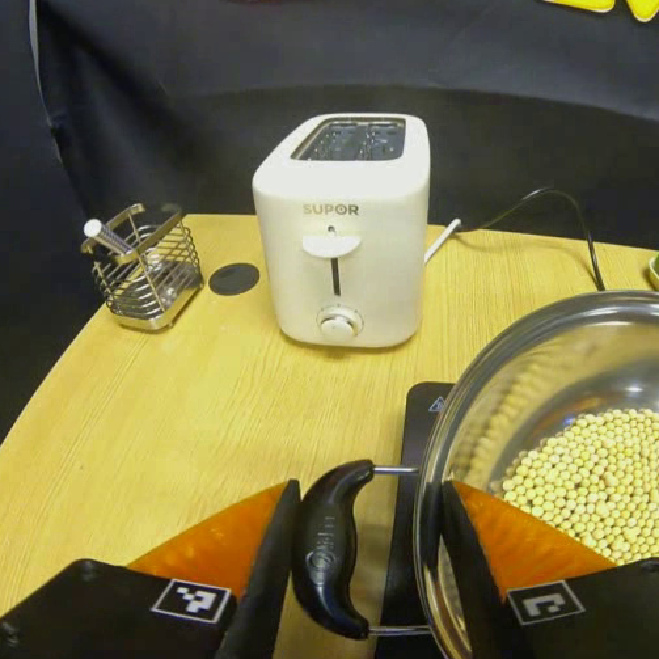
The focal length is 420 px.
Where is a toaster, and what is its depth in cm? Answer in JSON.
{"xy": [342, 174], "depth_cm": 24.0}
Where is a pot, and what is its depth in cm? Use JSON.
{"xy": [616, 347], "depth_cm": 20.9}
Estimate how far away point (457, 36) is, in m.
0.385
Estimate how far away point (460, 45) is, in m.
0.393
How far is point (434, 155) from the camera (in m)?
0.491
